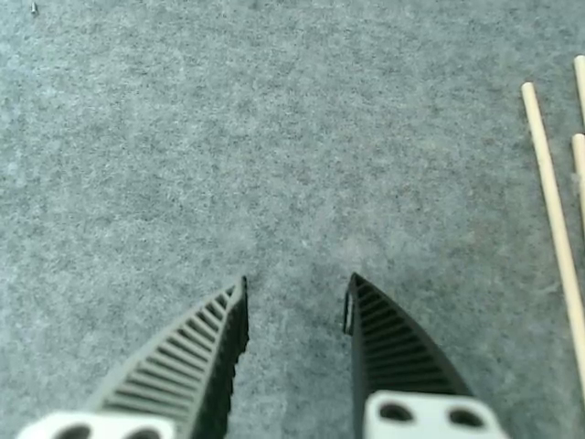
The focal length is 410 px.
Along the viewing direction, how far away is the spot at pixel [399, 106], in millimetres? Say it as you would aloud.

Two hundred sixteen millimetres.

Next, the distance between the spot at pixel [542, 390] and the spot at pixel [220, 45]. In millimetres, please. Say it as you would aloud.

Two hundred twenty-eight millimetres.

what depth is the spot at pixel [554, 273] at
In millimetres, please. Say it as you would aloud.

One hundred eighty-three millimetres.

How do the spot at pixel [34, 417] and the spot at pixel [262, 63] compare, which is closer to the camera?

The spot at pixel [34, 417].

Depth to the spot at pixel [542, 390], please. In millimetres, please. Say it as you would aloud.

One hundred sixty-six millimetres.

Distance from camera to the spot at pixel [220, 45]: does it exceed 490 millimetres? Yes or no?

No.

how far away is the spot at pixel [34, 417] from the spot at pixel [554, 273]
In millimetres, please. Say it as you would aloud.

Two hundred twenty-eight millimetres.

